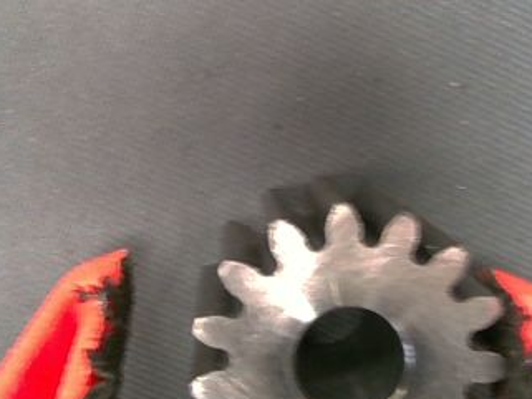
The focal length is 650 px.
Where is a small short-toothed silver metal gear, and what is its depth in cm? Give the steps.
Pixel: (383, 280)
Edge pixels: (227, 358), (501, 358)
Apparent size = 501 - 227 = 274 px
Physical size ≈ 3.5 cm
Distance = focal length * physical size / apparent size = 650 * 3.5 / 274 = 8.3 cm
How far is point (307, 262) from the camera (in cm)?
8.4
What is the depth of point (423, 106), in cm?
10.8
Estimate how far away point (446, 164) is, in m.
0.109
